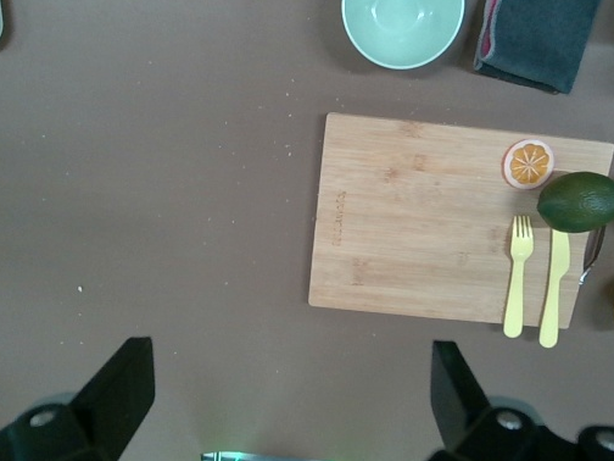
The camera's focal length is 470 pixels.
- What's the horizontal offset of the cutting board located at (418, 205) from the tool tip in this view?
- Right 11.9 cm
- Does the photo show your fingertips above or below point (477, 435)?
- Above
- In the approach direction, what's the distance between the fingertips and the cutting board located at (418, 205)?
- 38.5 cm
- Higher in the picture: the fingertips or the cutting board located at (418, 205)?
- The cutting board located at (418, 205)
